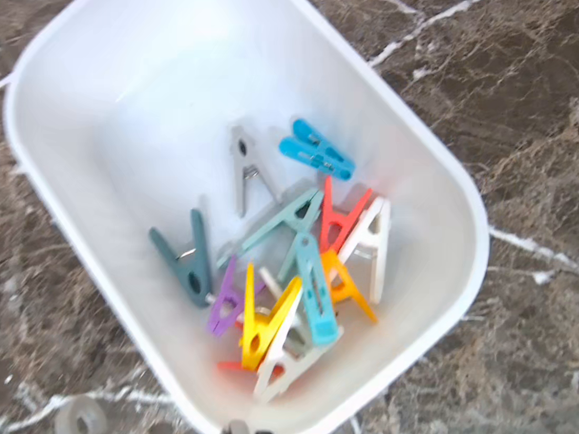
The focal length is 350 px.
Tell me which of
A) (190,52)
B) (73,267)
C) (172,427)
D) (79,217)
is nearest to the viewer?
(79,217)

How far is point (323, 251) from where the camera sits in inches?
8.60

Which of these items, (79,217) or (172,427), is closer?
(79,217)

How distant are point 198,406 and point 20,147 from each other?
0.516ft

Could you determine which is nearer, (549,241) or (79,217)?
(79,217)

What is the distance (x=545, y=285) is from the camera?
0.228 meters

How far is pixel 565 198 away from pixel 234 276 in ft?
0.673

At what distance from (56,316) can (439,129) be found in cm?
28.1

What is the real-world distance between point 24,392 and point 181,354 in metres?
0.137

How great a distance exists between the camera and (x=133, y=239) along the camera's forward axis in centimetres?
21.9

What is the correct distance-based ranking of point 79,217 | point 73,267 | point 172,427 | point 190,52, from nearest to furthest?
point 79,217, point 172,427, point 73,267, point 190,52

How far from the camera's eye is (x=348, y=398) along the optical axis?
15.1 centimetres

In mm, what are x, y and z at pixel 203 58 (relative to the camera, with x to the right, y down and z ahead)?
(-63, -105, 259)

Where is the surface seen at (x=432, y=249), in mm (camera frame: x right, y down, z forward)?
(75, 17, 203)

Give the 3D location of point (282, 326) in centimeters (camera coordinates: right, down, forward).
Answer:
(-0.5, 5.6, 18.9)

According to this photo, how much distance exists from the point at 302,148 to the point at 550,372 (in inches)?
7.38

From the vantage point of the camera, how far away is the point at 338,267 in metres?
0.204

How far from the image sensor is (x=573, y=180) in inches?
9.53

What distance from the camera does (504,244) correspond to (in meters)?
0.233

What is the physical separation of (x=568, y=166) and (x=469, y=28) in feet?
0.341

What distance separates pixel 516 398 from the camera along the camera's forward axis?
0.701 feet

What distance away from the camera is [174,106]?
0.824 ft

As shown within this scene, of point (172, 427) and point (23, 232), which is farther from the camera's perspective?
point (23, 232)
